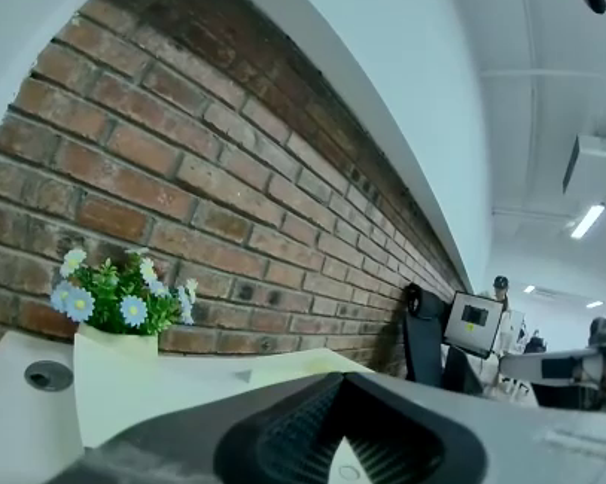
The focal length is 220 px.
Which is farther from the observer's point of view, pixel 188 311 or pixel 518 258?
pixel 518 258

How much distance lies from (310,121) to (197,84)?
0.271 metres

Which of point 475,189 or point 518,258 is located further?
point 518,258

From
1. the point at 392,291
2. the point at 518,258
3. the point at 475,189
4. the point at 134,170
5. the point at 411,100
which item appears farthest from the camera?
the point at 518,258

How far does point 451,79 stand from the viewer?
32.54 inches

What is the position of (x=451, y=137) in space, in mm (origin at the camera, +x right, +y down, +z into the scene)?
(678, -504, 868)

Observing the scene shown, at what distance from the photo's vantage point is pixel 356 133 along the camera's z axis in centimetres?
63.8

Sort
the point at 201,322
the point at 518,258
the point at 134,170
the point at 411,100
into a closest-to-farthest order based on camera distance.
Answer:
the point at 134,170, the point at 201,322, the point at 411,100, the point at 518,258

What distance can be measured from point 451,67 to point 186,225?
4.321 feet

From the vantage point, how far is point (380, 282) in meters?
0.852

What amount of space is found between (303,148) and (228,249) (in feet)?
0.957

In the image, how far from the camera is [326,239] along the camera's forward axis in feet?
2.024

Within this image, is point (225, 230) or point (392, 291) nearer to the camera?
point (225, 230)

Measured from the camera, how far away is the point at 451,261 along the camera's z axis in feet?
5.428

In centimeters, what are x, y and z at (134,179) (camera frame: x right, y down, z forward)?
(-26.5, -10.0, 31.5)

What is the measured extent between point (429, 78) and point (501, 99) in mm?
1851

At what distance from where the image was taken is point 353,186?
2.176ft

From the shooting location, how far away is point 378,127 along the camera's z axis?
567mm

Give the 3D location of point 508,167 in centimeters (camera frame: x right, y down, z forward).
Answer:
(264.6, -104.4, 217.6)

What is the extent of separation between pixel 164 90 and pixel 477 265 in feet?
9.534

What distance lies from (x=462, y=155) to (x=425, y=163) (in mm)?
654

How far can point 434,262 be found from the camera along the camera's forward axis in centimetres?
130.9

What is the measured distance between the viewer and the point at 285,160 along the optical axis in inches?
19.55
